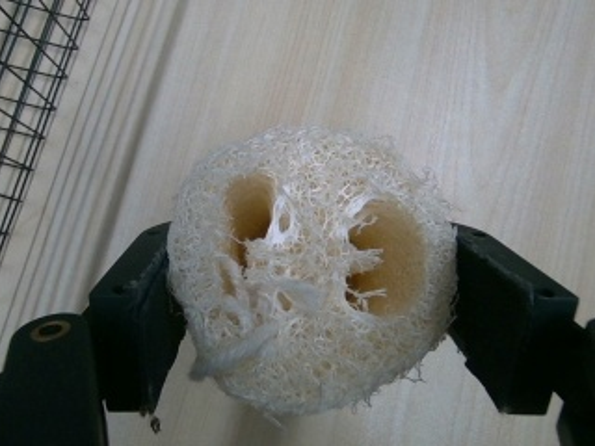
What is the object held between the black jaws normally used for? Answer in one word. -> Scrubbing
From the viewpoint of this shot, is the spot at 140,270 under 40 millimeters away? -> No
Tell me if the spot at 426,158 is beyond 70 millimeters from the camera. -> Yes
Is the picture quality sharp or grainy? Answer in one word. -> Grainy
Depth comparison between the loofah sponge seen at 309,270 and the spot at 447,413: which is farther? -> The spot at 447,413
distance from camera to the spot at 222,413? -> 151 millimeters
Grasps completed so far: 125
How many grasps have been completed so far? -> So far, 125 grasps have been completed.
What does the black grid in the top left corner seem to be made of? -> It seems to be made of metal wire.
